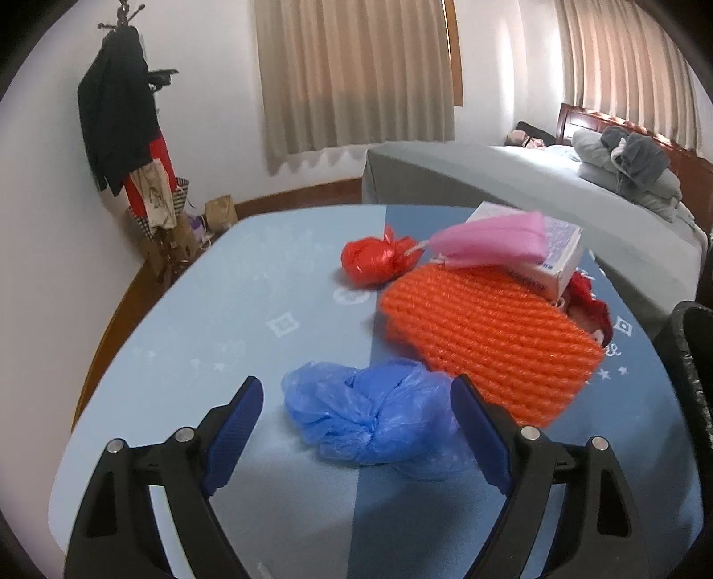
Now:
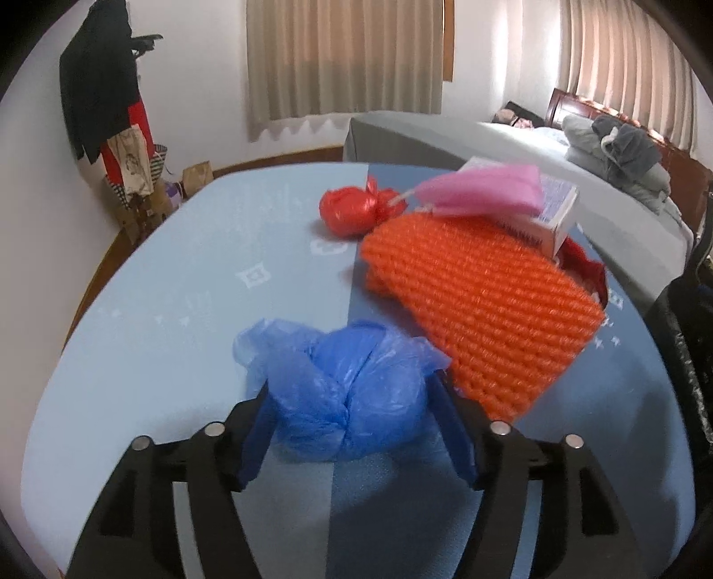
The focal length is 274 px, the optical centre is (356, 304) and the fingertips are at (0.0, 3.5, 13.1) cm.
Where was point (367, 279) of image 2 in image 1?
[387, 330]
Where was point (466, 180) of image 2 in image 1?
[475, 232]
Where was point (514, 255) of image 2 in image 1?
[519, 303]
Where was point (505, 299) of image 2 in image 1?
[511, 346]
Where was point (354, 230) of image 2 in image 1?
[373, 280]
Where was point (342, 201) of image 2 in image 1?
[362, 253]
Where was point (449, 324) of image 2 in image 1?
[460, 370]
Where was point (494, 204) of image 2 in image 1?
[501, 256]
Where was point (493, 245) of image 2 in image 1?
[501, 294]
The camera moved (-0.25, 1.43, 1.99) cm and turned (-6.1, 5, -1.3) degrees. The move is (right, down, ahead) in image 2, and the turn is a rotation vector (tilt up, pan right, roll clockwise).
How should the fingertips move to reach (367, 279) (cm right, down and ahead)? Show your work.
Match in image 1: (387, 330)
Lens distortion: small
With the camera's turn undone = (387, 330) rotated by (6.1, -5, 1.3) degrees = (363, 301)
Disparity in y = 301 - 279 = 22 px
Pixels from centre = 301 - 304 = -3 px
Depth = (focal length × move down - pixels from centre × move ahead) / disparity = (274 × 1.43 - (-3) × 1.99) / 22 = (391.82 - (-5.97)) / 22 = 397.79 / 22 = 18.1 cm
Right of the camera = (x - centre x) × depth / focal length = (367 - 356) × 18.1 / 274 = 0.7 cm
Down from the camera = (y - centre y) × depth / focal length = (279 - 304) × 18.1 / 274 = -1.7 cm
From the fingertips = (right, down, depth) - fingertips = (0.7, -1.7, 18.1) - (0.0, 3.5, 13.1) = (0.7, -5.2, 5.0) cm
If I closed now, would that point be between the fingertips? no
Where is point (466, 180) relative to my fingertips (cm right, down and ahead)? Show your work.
Match in image 1: (475, 232)
Lens distortion: too large to triangulate
Depth ≈ 16.3 cm
Right of the camera ≈ 7.5 cm
Down from the camera ≈ -8.5 cm
From the fingertips = (right, down, depth) - fingertips = (7.5, -8.5, 16.3) - (0.0, 3.5, 13.1) = (7.5, -12.0, 3.2) cm
If I closed now, would that point be between the fingertips? no
